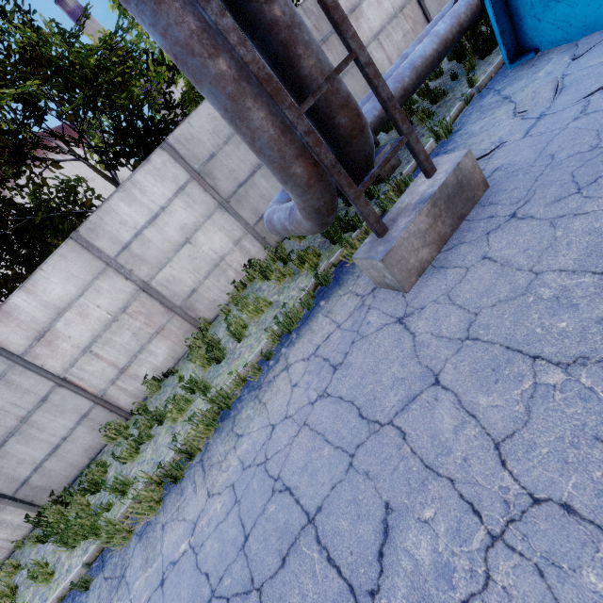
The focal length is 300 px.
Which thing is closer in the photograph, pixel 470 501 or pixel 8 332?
pixel 470 501

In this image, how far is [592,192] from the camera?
2.71 meters

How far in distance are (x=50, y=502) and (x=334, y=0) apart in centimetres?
1049

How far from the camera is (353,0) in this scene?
8.32m

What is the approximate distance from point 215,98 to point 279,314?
11.4 feet

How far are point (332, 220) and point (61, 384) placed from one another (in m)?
7.40

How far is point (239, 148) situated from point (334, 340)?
20.2 ft

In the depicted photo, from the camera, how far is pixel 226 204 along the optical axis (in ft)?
25.9

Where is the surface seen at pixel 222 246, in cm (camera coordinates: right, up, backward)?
(-211, 148, -808)

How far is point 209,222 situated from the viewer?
25.7ft

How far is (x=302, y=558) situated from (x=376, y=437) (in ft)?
3.57

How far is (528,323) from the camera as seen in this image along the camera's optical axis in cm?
235

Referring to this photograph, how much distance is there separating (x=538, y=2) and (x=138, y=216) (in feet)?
27.3

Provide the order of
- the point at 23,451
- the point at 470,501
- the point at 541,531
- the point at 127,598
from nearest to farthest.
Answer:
the point at 541,531 < the point at 470,501 < the point at 127,598 < the point at 23,451

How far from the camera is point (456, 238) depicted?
3.58 metres

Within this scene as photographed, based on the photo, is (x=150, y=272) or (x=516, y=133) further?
(x=150, y=272)

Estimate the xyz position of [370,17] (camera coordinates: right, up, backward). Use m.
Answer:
(1.98, 8.10, -8.60)

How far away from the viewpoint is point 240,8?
10.2 feet

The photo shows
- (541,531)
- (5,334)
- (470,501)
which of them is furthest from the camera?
(5,334)

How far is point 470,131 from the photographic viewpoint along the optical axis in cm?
511

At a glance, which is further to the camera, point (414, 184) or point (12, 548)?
point (12, 548)

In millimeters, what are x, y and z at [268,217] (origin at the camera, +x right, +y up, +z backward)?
(-618, 1604, -5734)

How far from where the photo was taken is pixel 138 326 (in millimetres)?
7602
